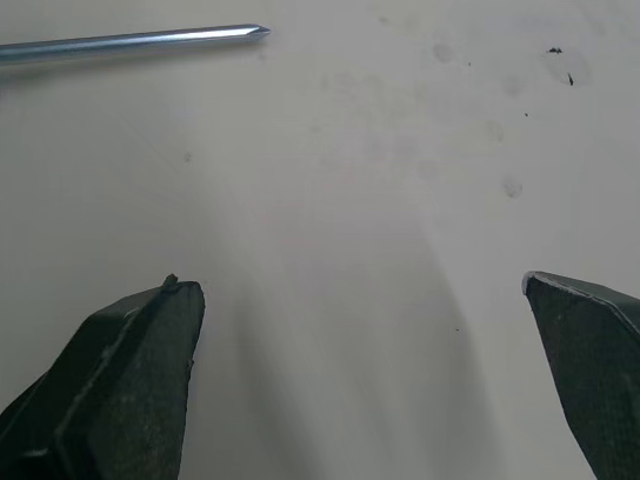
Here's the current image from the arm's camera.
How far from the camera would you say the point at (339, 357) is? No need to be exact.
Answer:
4 in
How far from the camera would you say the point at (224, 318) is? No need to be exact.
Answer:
4 in
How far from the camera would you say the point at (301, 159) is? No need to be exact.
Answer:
5 in
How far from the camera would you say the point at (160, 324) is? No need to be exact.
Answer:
3 in
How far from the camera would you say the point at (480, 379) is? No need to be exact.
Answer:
4 in
